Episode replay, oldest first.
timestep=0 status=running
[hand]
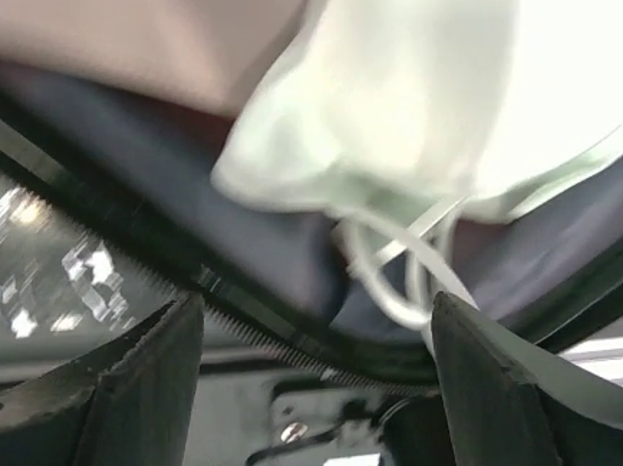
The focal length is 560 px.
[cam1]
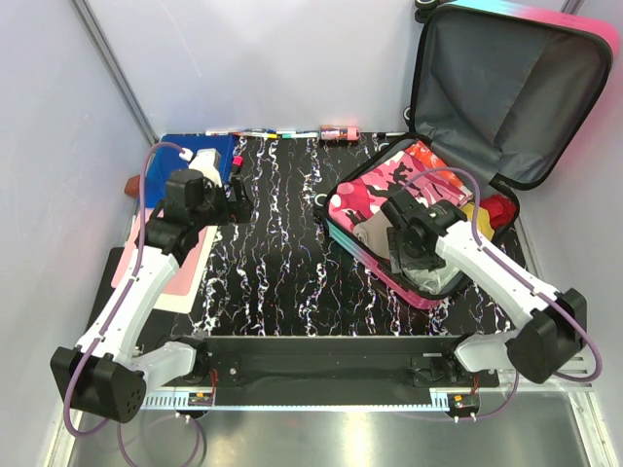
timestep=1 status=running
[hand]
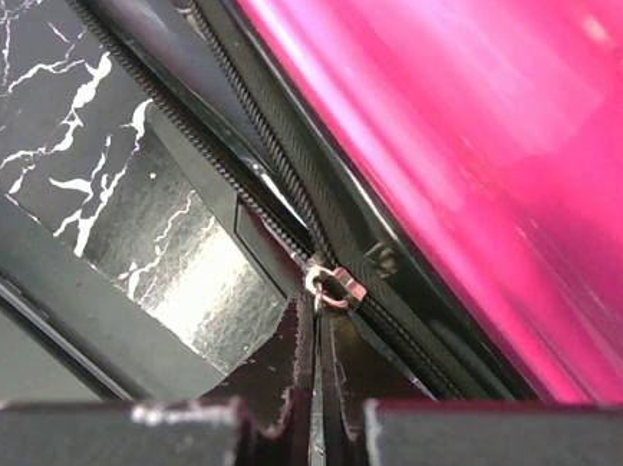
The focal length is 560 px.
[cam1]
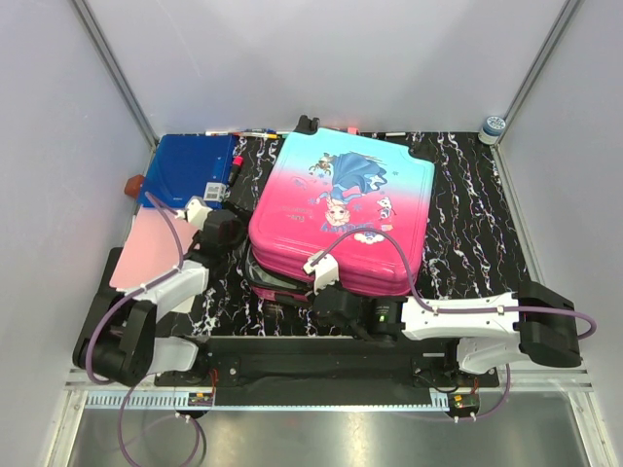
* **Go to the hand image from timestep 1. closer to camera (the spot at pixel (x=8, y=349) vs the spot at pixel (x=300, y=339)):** the spot at pixel (x=300, y=339)
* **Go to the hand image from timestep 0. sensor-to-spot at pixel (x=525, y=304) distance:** 8.2 inches
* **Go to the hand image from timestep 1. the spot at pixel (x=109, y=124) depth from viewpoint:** 11.0 inches
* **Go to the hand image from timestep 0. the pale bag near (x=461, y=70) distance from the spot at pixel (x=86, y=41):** 3.6 inches
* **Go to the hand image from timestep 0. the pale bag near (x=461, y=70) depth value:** 5.5 inches
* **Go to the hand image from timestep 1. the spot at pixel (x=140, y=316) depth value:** 10.8 inches
